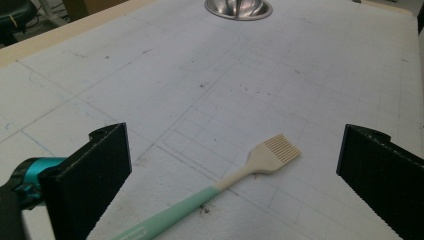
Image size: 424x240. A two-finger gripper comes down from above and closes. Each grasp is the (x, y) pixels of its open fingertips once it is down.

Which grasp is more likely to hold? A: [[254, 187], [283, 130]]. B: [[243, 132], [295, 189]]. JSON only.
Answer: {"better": "B", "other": "slips"}

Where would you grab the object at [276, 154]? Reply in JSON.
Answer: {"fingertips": [[254, 137], [291, 176]]}

